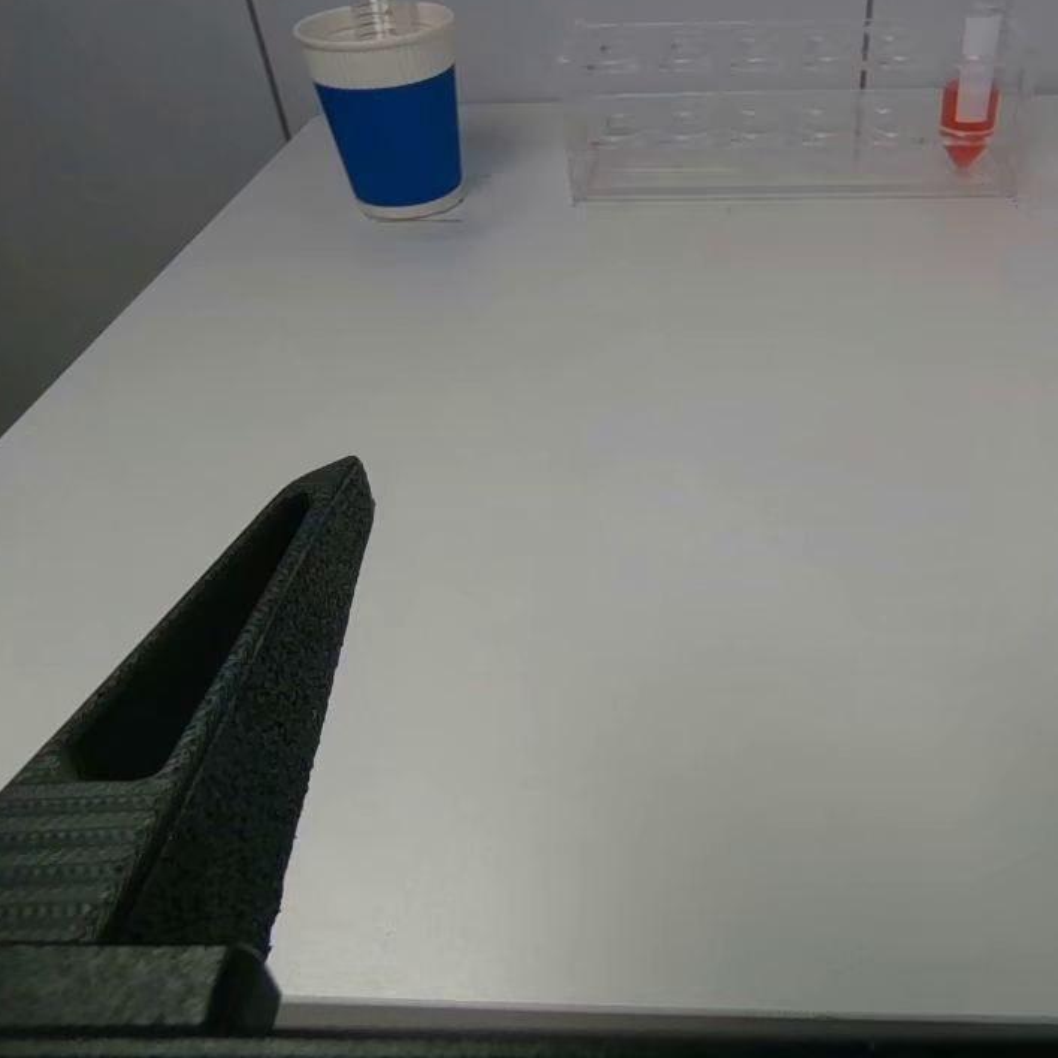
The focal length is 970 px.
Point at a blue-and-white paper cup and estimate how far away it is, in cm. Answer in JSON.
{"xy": [387, 76], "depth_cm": 46.2}
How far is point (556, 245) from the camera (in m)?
0.485
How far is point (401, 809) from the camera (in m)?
0.243
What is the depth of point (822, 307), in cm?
42.8
